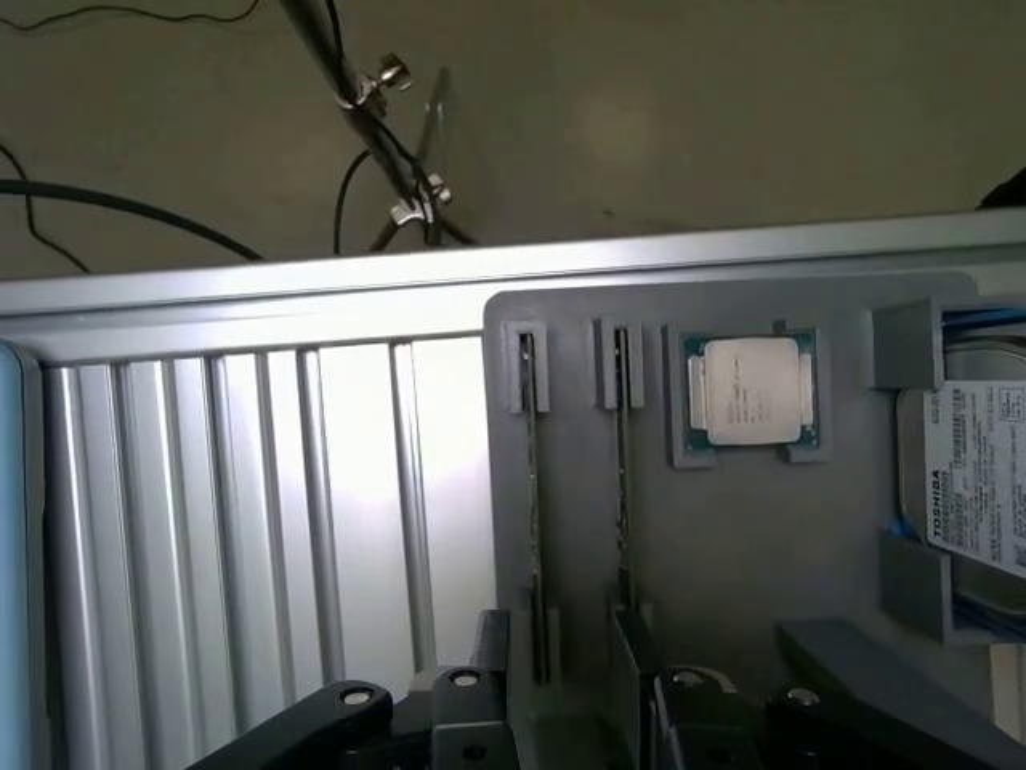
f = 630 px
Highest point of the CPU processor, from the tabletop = 2.3cm
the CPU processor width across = 5.1cm
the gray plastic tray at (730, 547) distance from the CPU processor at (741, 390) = 6.7cm
